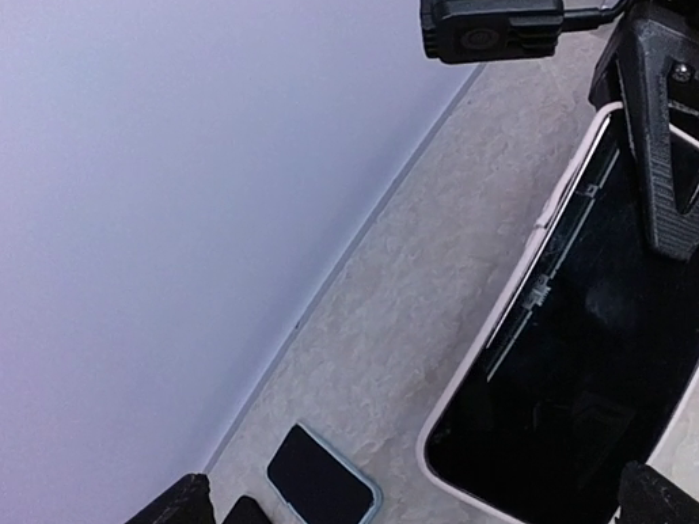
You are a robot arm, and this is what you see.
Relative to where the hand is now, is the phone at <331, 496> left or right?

left

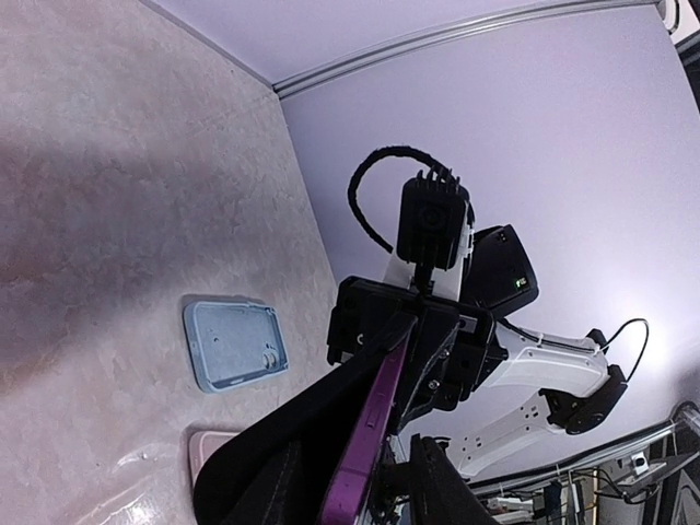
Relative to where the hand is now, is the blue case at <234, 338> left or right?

left

